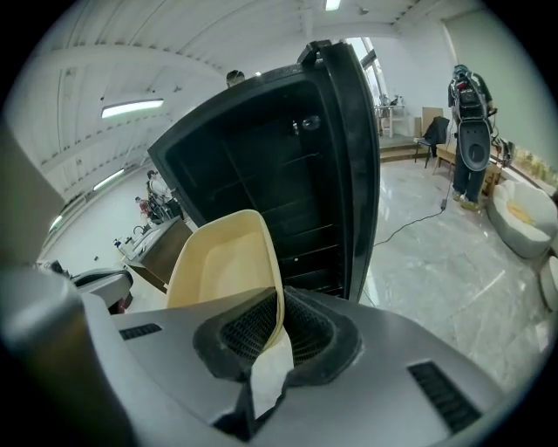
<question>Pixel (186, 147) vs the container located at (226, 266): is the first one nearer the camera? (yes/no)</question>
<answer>No.</answer>
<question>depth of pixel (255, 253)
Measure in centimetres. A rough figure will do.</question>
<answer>17</answer>
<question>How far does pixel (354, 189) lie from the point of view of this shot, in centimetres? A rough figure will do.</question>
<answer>22</answer>
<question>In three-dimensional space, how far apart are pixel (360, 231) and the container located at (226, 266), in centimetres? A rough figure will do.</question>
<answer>27</answer>
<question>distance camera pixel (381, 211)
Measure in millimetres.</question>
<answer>1194</answer>
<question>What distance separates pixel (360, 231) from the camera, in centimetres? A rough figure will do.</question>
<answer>27</answer>
